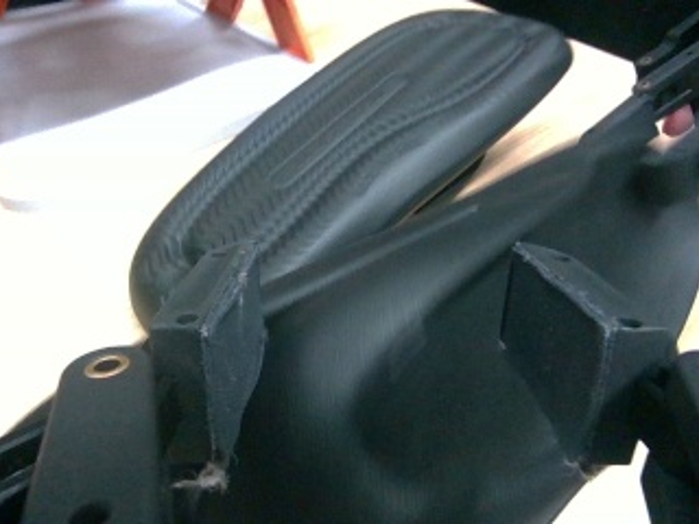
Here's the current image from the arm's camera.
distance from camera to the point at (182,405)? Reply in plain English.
The point at (182,405) sits 2.9 inches from the camera.
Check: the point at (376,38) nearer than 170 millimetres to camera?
no
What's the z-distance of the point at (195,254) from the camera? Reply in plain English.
The camera sees the point at (195,254) at a depth of 8.0 inches.
